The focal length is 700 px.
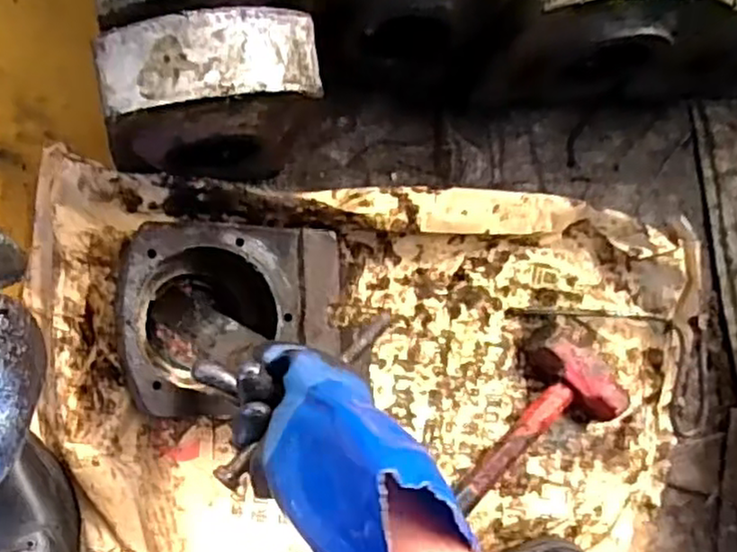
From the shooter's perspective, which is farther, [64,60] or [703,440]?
[703,440]

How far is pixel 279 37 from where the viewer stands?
515 millimetres

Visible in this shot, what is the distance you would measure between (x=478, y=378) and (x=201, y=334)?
293 millimetres

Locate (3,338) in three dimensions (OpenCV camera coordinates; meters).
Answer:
(-0.089, 0.015, 0.159)

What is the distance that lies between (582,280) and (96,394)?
1.562 feet

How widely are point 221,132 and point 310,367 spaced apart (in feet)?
0.633

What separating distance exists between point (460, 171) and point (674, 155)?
8.81 inches

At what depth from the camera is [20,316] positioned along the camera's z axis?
0.165 metres

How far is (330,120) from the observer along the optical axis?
27.66 inches

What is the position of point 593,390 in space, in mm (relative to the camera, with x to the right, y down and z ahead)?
(206, 113, 701)

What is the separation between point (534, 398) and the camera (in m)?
0.718

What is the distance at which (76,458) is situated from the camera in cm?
56.2

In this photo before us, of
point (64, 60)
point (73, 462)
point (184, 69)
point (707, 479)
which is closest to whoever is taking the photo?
point (184, 69)

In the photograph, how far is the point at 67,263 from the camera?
57.5cm

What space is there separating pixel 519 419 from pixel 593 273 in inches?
6.28

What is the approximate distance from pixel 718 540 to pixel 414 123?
521mm

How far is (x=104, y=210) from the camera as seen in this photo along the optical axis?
59.0cm

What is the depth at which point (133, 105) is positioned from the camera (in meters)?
0.480

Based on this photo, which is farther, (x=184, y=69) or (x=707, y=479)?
(x=707, y=479)

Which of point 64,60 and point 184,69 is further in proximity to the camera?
point 64,60

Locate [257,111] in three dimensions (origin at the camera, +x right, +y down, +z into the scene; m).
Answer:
(-0.082, -0.113, 0.513)

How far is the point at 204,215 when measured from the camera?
0.629 m

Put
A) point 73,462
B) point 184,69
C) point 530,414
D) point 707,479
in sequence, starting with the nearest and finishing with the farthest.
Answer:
point 184,69, point 73,462, point 530,414, point 707,479
